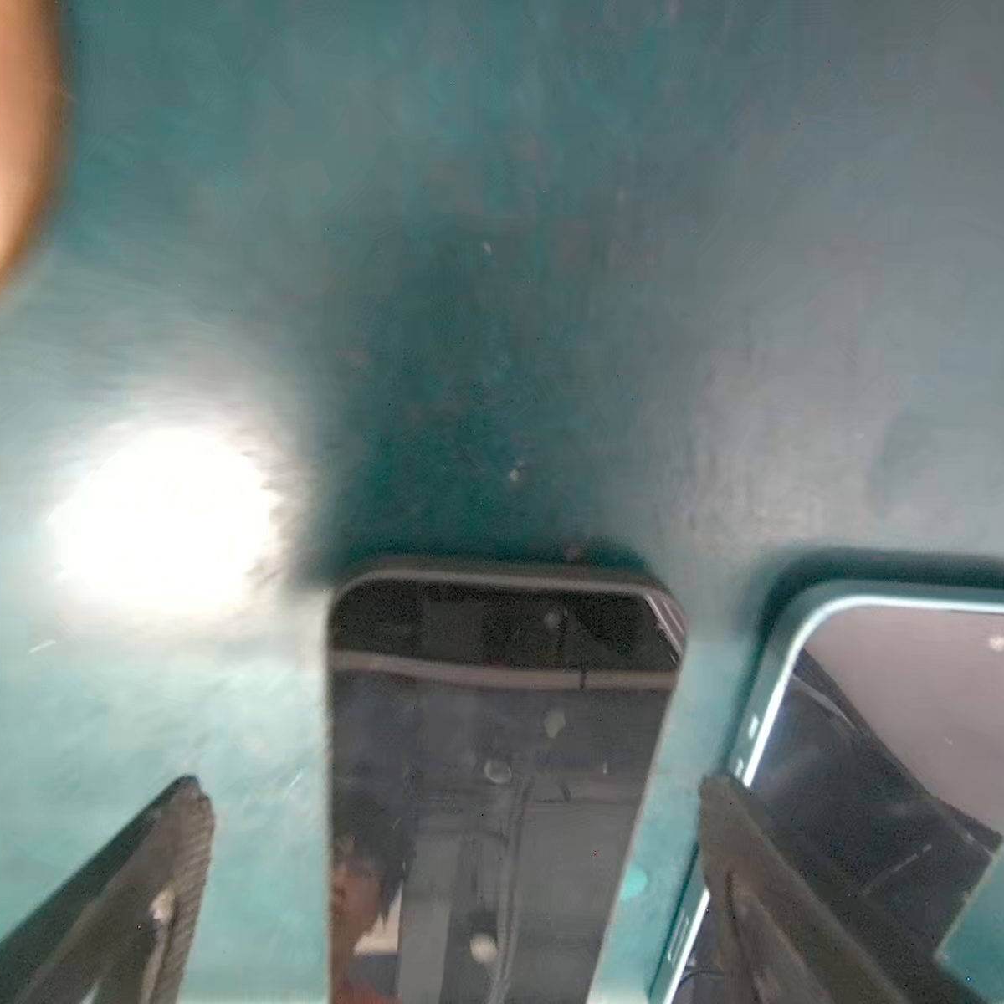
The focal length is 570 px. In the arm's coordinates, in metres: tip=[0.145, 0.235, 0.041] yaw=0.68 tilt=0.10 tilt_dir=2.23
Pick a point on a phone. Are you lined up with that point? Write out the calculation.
Phone: pixel (504, 674)
Spot straight below the gripper: (447, 691)
Offset right in the image: about 0.012 m
Offset up in the image: about 0.005 m
Image right, in the arm's axes = (cos(yaw), sin(yaw)) = (cos(0.68), sin(0.68)) = (0.778, 0.629)
Image up, in the arm's axes = (-sin(yaw), cos(yaw)) = (-0.629, 0.778)
Move = offset right * image right + offset up * image up = 0.012 * (0.778, 0.629) + 0.005 * (-0.629, 0.778) = (0.006, 0.011) m
New position = tip + move = (0.145, 0.235) + (0.006, 0.011) = (0.151, 0.246) m
Length of the move = sqrt(0.006^2 + 0.011^2) = 0.013 m
Lined up (within 0.02 m)? 0.013 < 0.02, so yes
